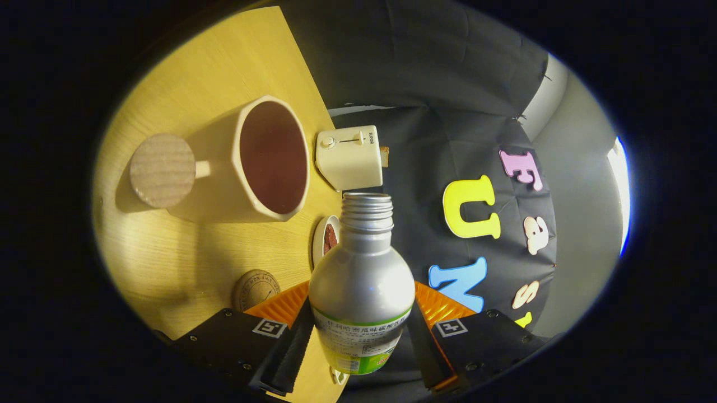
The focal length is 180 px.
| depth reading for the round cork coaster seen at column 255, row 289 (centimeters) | 15.3 |
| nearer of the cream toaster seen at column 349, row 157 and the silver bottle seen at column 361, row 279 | silver bottle |
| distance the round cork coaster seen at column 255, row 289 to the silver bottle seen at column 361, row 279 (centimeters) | 14.5 |
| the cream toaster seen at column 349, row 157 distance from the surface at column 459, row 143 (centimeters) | 64.0 |
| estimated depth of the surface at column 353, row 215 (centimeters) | 9.1 |
